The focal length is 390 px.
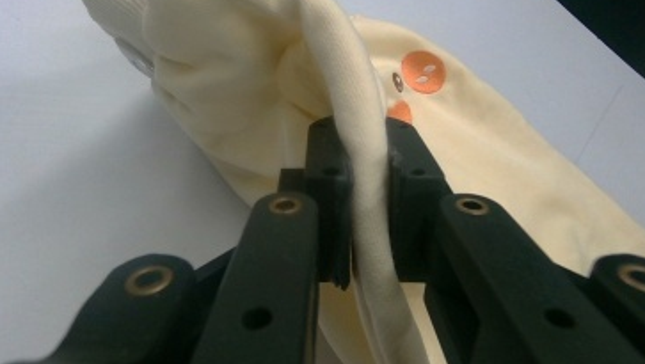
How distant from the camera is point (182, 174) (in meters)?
0.175

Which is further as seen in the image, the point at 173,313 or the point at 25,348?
the point at 25,348

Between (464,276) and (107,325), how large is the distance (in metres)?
0.057

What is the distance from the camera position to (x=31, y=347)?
126mm

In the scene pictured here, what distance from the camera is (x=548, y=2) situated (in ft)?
1.411

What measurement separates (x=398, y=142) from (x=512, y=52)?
1.011 feet

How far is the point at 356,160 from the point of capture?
9.6cm

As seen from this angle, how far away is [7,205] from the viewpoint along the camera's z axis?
0.144 meters

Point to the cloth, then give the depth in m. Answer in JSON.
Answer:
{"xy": [247, 80], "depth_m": 0.122}

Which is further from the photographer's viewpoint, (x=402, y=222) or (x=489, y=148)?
(x=489, y=148)

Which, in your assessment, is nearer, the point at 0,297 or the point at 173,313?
the point at 173,313

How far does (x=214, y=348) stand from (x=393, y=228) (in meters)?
0.053

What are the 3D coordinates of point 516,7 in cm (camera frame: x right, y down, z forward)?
(20.0, -18.0, 39.3)

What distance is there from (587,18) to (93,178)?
545mm

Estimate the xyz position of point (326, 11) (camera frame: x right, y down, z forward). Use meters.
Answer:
(0.001, -0.043, 0.097)

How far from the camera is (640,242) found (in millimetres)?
275

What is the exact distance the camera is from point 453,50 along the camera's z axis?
31.3 centimetres

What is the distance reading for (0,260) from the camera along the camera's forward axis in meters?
0.135
